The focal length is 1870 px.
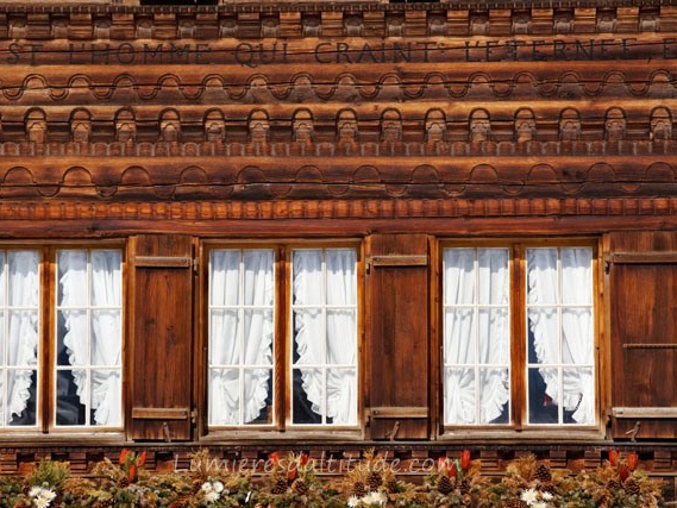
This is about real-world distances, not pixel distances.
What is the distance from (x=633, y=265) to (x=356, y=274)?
7.81ft

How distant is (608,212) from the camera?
16.0m

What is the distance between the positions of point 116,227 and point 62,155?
0.80 m

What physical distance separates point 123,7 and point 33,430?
3748 millimetres

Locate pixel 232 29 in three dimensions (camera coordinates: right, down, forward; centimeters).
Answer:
(-92, -195, 1622)

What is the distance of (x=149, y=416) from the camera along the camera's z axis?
15921 millimetres

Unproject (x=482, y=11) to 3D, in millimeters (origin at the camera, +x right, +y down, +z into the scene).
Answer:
(1242, -2094, 16110)

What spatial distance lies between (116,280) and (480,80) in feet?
11.8

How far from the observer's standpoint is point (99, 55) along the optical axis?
16249mm

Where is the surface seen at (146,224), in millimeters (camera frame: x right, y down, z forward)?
(-1653, -257, 16109)

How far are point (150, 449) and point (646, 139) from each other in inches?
197

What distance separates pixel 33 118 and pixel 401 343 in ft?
12.3

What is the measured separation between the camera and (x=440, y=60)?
1616cm

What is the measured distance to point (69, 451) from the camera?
1598cm

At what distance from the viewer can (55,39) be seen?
16280mm

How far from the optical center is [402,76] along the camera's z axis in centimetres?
1614

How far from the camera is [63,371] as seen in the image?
16.3m

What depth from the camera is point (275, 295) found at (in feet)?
53.3
